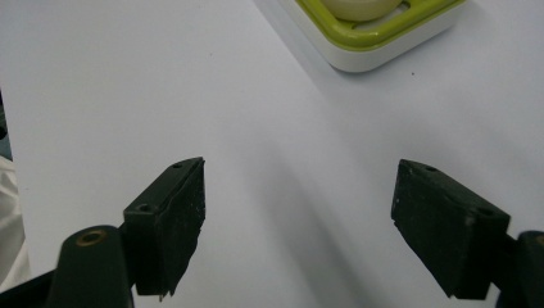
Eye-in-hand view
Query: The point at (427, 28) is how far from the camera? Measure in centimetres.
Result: The camera is 15.9 centimetres from the point at (427, 28).
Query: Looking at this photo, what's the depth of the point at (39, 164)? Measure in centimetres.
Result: Around 19.6 centimetres.
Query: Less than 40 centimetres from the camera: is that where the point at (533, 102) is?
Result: Yes.
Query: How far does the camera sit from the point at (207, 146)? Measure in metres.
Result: Approximately 0.177 metres.
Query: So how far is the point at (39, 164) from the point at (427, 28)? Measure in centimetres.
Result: Straight line: 26.9 centimetres.
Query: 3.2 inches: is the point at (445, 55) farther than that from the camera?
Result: Yes.
